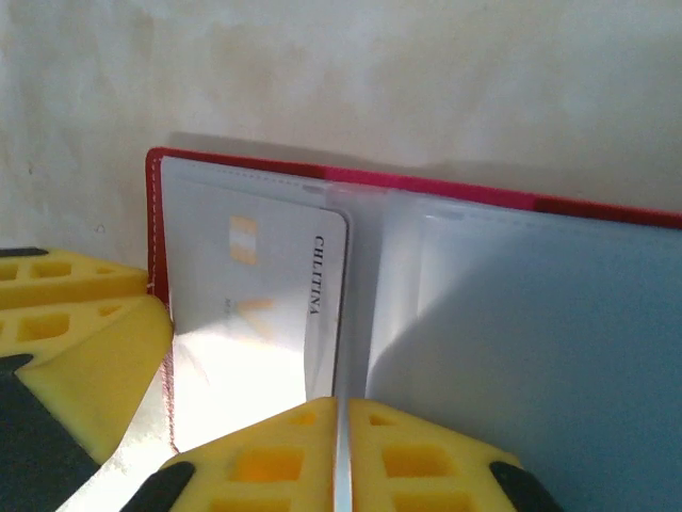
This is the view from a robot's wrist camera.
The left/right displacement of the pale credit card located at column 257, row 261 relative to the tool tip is 2.1 cm left.
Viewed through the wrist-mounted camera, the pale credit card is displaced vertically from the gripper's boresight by 2.7 cm up.
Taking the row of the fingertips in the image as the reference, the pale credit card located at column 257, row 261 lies above it.
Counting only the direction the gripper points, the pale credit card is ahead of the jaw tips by 2.6 cm.
